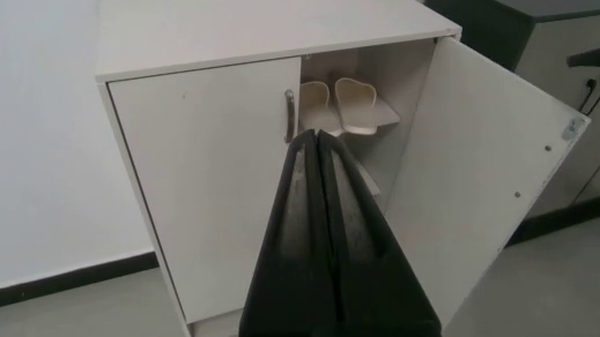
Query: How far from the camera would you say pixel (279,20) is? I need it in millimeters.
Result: about 560 millimeters
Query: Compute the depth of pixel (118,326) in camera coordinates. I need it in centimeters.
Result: about 100.8 centimeters
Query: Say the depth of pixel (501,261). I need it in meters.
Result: about 1.270 meters
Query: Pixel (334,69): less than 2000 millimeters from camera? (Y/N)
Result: Y
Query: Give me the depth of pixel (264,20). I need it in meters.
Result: about 0.558 meters
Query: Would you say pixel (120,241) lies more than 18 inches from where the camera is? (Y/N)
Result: Y
